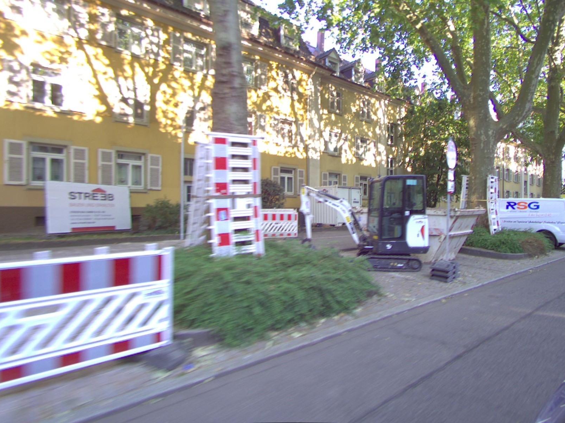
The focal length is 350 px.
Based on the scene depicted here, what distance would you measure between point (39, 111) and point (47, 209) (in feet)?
13.9

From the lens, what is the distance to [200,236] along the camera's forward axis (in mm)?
6425

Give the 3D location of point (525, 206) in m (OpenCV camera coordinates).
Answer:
(9.87, -0.19, 13.92)

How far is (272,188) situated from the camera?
17155 mm

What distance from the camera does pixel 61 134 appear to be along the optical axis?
46.6ft

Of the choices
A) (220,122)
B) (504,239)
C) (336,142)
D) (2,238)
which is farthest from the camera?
(336,142)

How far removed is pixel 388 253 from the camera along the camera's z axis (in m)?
8.68

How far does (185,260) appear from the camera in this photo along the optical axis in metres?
5.30

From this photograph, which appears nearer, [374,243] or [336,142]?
[374,243]

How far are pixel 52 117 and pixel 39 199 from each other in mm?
3147

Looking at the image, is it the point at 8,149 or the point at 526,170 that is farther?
the point at 526,170

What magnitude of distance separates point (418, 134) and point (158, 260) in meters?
30.3

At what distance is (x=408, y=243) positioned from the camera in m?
8.43

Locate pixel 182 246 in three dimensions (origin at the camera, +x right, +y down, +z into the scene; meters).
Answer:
(-1.78, 0.61, 6.33)

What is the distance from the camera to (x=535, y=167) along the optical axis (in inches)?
2070

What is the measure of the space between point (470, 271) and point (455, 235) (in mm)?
1515

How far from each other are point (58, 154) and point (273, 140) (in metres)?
10.7

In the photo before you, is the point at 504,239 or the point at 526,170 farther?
the point at 526,170

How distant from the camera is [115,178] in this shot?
15456 mm

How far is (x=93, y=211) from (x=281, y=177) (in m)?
11.0

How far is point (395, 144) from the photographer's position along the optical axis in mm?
29088

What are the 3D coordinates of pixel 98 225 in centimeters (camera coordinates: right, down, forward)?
(-708, 53, 1377)

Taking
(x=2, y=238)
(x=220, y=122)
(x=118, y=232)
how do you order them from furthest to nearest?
(x=118, y=232), (x=2, y=238), (x=220, y=122)
